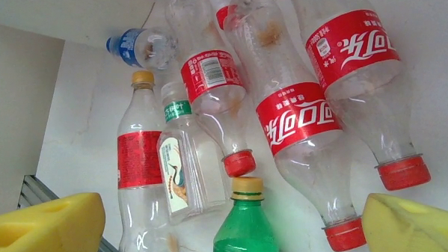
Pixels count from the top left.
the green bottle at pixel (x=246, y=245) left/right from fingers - Right: 0.5 inches.
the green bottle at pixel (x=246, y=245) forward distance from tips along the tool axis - 3.9 inches.
